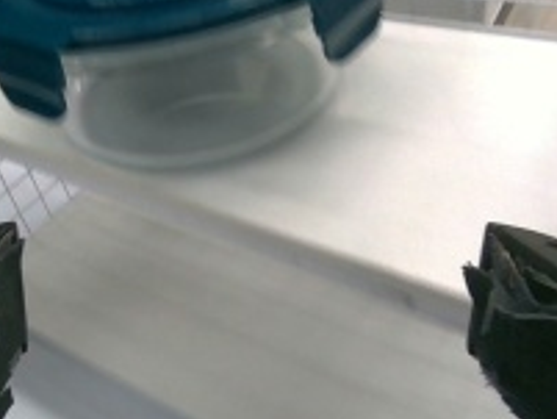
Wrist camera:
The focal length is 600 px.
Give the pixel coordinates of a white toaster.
not in frame
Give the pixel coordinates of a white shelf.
(497, 142)
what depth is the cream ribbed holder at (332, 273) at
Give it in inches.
no cream ribbed holder in this image
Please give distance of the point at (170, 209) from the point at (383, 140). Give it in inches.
~3.4 in
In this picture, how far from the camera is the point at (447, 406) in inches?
~13.9 in
